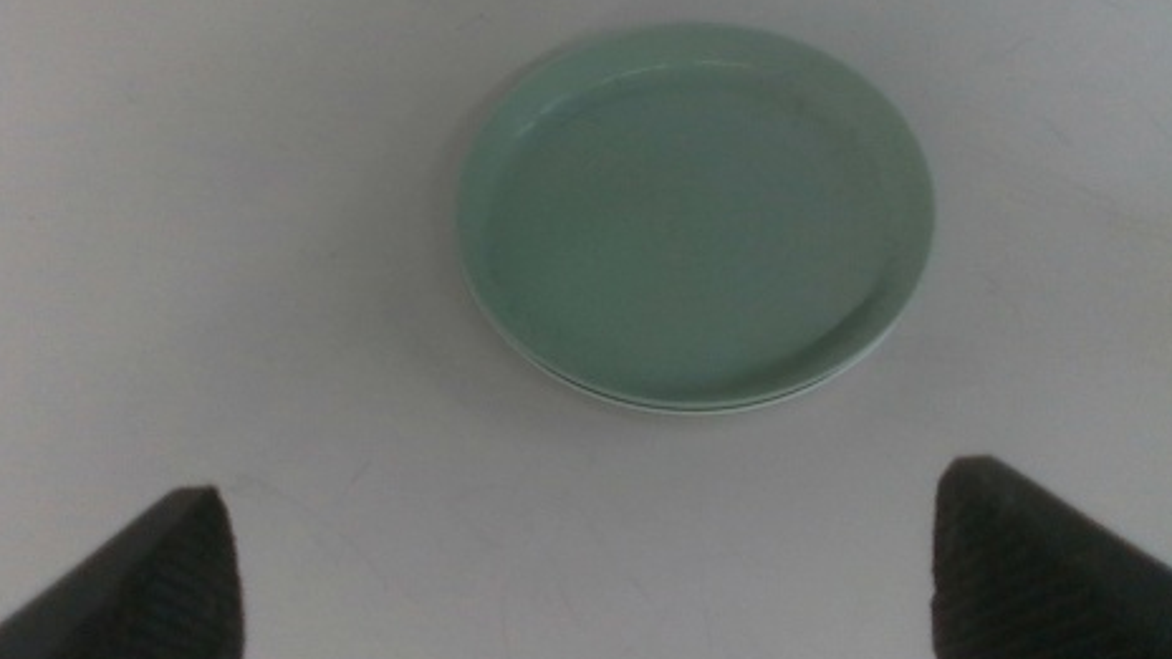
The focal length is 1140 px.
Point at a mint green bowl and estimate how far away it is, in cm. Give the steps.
Location: (698, 183)
Edge pixels: (458, 219), (933, 219)
Size in pixels = 933 - 458 = 475 px
Physical size ~ 18.9 cm
Distance from the camera = focal length * physical size / size in pixels = 1140 * 18.9 / 475 = 45.4 cm
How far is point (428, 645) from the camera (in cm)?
38.6
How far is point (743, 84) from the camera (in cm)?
50.6
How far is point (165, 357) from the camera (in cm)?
45.2
